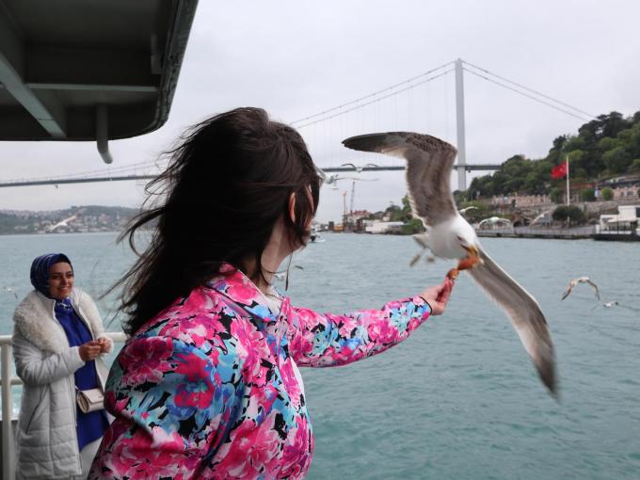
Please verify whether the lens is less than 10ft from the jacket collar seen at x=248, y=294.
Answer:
yes
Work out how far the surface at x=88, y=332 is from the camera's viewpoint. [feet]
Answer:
9.7ft
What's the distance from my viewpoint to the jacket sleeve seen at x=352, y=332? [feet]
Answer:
6.8ft
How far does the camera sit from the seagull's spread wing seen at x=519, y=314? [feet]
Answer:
9.4ft
